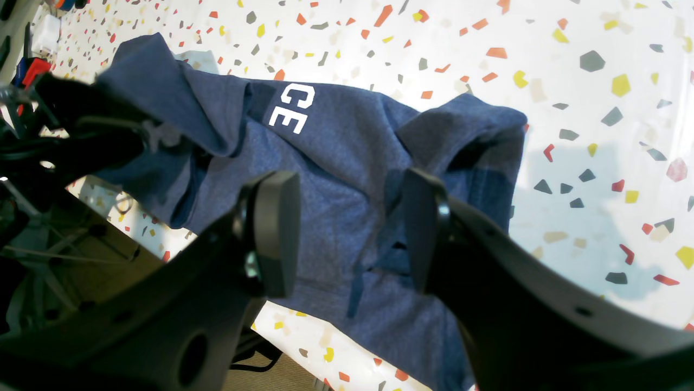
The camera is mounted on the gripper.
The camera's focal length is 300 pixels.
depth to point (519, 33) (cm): 22.4
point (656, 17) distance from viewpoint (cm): 19.4
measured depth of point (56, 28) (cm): 48.4
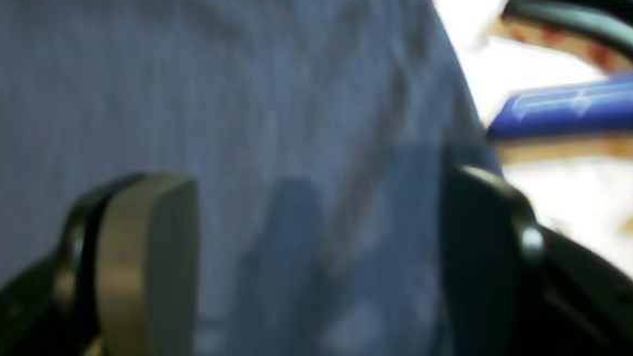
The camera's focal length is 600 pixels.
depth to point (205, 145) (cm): 23.0
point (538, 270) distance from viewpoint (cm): 8.4
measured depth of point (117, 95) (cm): 23.4
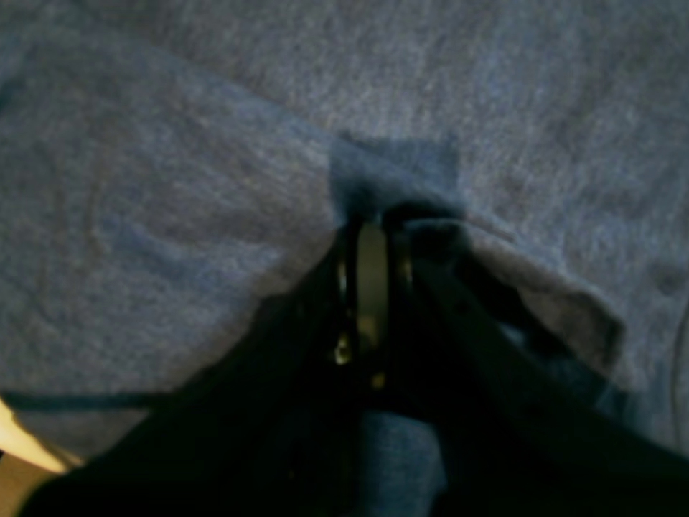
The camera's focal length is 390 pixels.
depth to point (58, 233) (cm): 9.8
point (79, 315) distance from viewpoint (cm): 9.8
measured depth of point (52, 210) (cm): 9.8
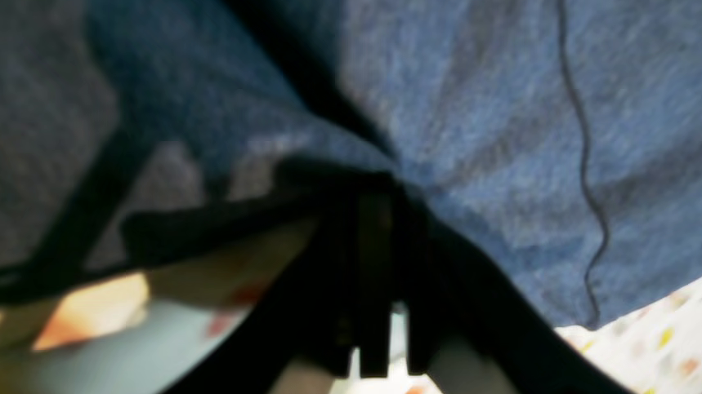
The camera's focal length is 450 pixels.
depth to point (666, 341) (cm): 20.7
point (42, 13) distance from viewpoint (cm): 7.6
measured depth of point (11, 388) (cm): 10.1
